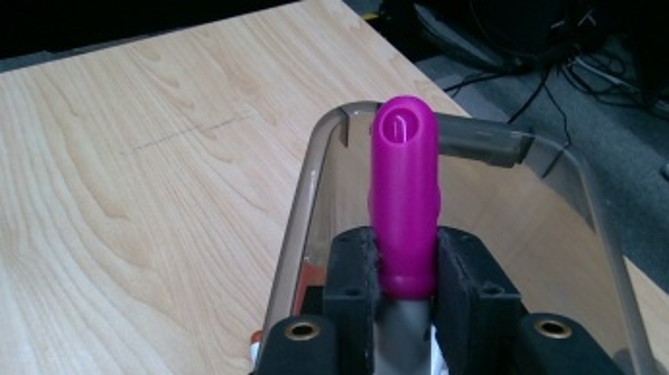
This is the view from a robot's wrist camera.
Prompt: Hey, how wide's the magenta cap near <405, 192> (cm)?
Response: About 1.6 centimetres, judging by the image.

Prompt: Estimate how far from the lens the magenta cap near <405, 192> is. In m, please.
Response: 0.097 metres, roughly.

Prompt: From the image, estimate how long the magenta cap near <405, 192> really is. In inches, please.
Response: I'd put the magenta cap near <405, 192> at 1.8 inches.

